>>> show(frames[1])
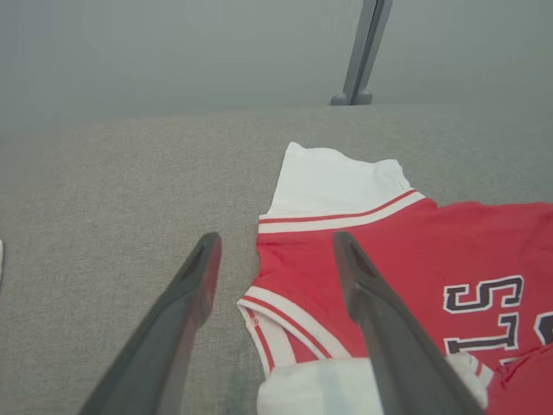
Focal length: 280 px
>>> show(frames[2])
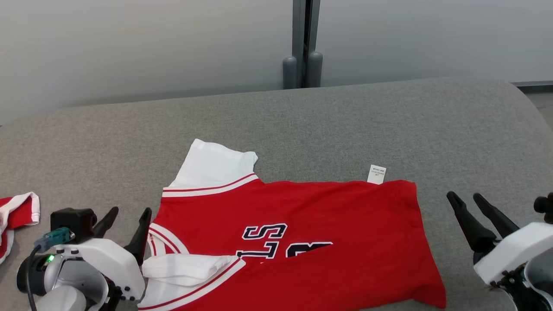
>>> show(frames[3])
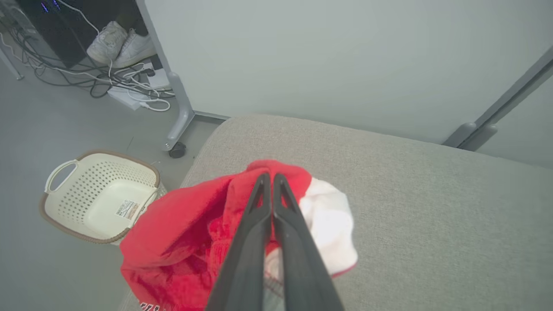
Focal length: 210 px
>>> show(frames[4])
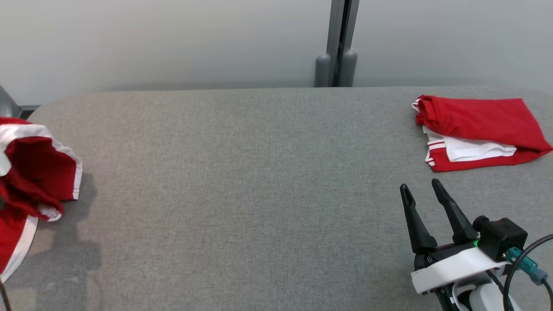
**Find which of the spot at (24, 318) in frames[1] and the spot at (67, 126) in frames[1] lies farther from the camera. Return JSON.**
{"answer": "spot at (67, 126) in frames[1]"}

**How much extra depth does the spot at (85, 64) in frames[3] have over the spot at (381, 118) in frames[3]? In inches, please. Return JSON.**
{"answer_in": 16.7}

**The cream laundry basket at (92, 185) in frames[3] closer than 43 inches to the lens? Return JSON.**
{"answer": true}

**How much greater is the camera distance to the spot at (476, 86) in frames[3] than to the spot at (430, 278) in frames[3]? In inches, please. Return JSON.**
{"answer_in": 9.9}

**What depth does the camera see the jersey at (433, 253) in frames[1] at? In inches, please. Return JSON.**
{"answer_in": 8.8}

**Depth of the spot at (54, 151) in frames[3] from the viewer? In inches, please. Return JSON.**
{"answer_in": 30.9}

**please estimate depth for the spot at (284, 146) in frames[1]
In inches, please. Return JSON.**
{"answer_in": 12.6}

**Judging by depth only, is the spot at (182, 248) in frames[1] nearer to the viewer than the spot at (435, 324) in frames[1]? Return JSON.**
{"answer": false}

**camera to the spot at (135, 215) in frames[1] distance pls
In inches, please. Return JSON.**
{"answer_in": 9.7}

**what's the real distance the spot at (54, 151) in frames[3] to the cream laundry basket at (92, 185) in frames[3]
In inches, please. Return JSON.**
{"answer_in": 12.4}

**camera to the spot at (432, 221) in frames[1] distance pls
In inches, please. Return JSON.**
{"answer_in": 9.5}

